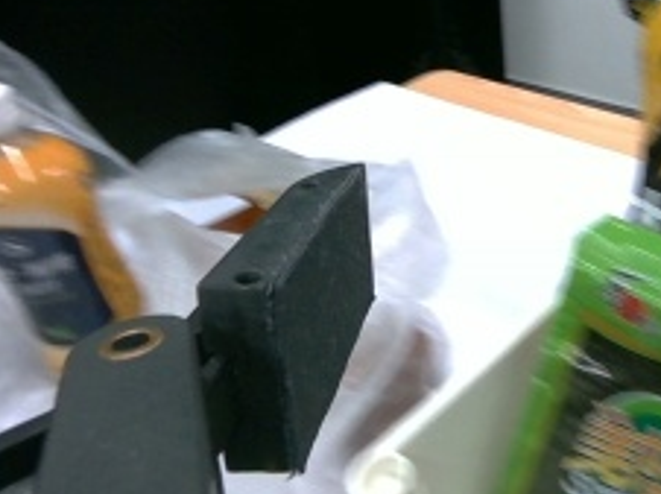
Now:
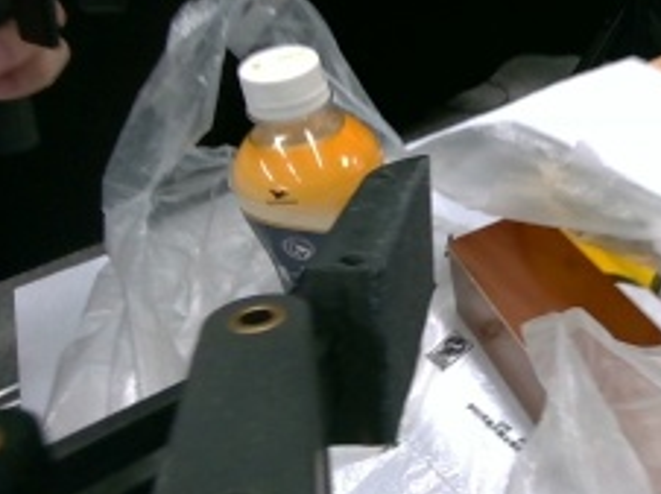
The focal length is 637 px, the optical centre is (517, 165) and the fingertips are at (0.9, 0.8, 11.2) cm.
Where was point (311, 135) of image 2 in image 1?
[8, 152]
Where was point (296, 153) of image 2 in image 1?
out of view
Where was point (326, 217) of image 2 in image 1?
[38, 217]
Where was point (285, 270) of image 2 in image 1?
[3, 270]
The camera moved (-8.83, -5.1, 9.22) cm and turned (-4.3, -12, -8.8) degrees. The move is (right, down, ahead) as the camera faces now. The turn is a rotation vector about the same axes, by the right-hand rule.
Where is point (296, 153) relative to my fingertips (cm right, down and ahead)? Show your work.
Match in image 1: out of view, so can't triangulate
Depth by eye ≈ 24.2 cm
Right of the camera = (x − centre x) × depth ÷ focal length = (296 − 517) × 24.2 ÷ 637 = -8.4 cm
Down from the camera = (y − centre y) × depth ÷ focal length = (153 − 165) × 24.2 ÷ 637 = -0.5 cm
From the fingertips = (right, down, depth) − fingertips = (-8.4, -0.5, 24.2) − (0.9, 0.8, 11.2) = (-9.3, -1.3, 13.0) cm
Would the fingertips close on that exact spot? no
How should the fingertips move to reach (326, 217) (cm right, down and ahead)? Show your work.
Match in image 1: (38, 217)
Lens distortion: small
With the camera's turn undone = (38, 217) rotated by (4.3, 12, 8.8) degrees = (222, 110)
Parallax in y = 110 − 217 = -107 px
Pixels from centre = 110 − 165 = -55 px
Depth = (focal length × move down − pixels from centre × move ahead) ÷ parallax = (637 × (-5.1) − (-55) × 9.22) ÷ (-107) = (-3248.7 − (-507.1)) ÷ (-107) = -2741.6 ÷ (-107) = 25.6 cm
Right of the camera = (x − centre x) × depth ÷ focal length = (326 − 517) × 25.6 ÷ 637 = -7.7 cm
Down from the camera = (y − centre y) × depth ÷ focal length = (217 − 165) × 25.6 ÷ 637 = 2.1 cm
From the fingertips = (right, down, depth) − fingertips = (-7.7, 2.1, 25.6) − (0.9, 0.8, 11.2) = (-8.6, 1.3, 14.4) cm
Would the fingertips close on that exact spot? no
